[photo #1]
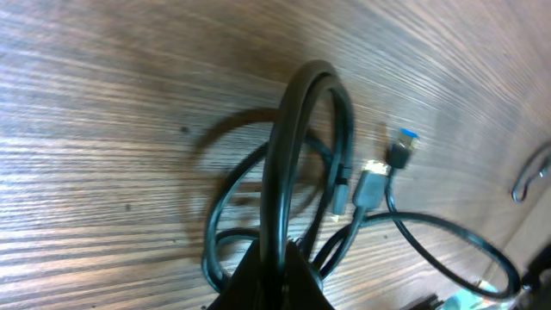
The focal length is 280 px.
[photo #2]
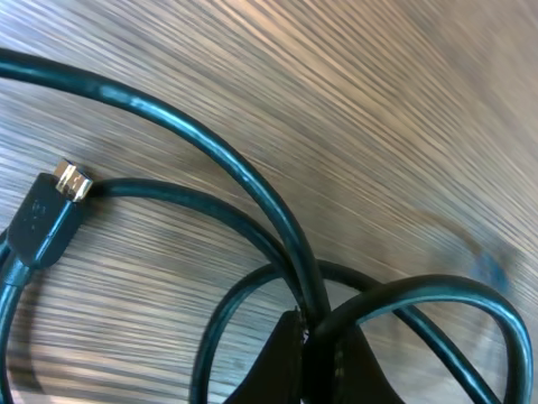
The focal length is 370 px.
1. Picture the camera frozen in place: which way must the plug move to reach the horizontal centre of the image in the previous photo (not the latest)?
Left
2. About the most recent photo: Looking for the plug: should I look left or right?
Left
